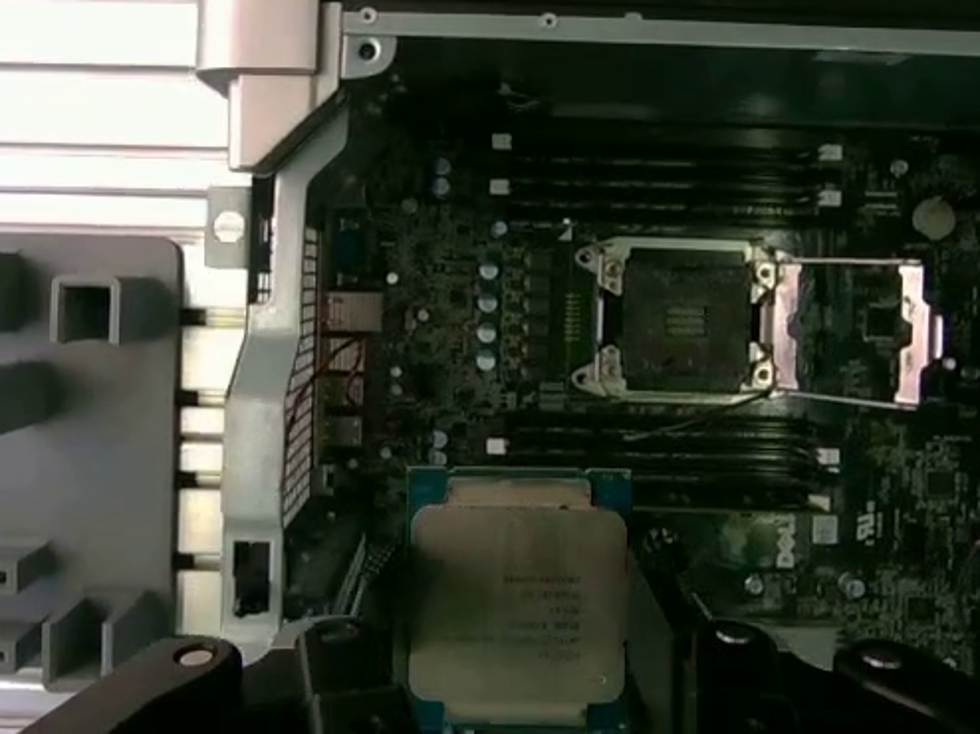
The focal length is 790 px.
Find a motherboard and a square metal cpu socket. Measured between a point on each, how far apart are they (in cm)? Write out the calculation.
Motherboard: at (733, 316), depth ≈ 36.1 cm
Square metal cpu socket: at (679, 342), depth ≈ 36.2 cm
Offset across the image ≈ 2.7 cm
Depth offset = 36.2 - 36.1 = 0.1 cm
Straight-line distance = √(offset across the image² + depth offset²) = √(2.7² + 0.1²) = 2.7 cm
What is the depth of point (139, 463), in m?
0.376
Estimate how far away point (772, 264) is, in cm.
35.9
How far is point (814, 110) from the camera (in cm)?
32.9
